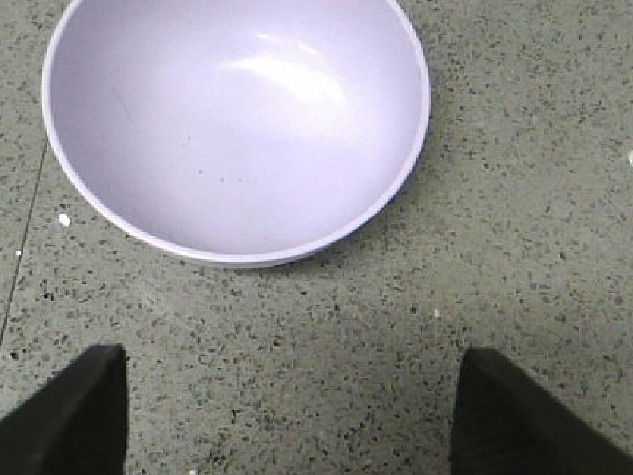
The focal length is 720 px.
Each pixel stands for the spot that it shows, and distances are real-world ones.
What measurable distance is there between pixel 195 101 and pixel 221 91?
0.039 feet

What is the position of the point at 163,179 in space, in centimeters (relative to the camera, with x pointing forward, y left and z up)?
(27.8, 5.9, 2.2)

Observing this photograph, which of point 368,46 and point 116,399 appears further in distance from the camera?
point 368,46

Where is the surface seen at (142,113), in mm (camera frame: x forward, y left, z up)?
(283, 68, 49)

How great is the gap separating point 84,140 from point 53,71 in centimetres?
2.5

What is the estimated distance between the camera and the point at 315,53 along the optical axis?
296mm

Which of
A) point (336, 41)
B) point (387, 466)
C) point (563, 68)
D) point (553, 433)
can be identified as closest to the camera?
point (553, 433)

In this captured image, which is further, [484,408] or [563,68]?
[563,68]

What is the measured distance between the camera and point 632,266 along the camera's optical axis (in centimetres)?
30.3

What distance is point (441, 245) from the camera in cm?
29.7

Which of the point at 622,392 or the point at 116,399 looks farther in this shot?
the point at 622,392

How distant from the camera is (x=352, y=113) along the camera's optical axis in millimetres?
288

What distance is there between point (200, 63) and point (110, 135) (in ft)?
0.174

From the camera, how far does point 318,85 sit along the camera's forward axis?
296 mm

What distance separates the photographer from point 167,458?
25.9cm

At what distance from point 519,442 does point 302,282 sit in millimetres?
193

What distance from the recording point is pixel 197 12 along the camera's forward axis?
0.288m

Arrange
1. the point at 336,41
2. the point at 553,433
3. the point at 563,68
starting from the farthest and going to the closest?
the point at 563,68 > the point at 336,41 > the point at 553,433

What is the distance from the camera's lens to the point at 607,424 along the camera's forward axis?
0.279 m

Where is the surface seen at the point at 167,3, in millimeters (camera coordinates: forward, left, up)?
(281, 58, 91)

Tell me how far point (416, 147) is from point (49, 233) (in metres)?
0.146

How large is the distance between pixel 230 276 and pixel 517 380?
18.8 cm

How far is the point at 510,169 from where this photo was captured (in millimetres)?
313
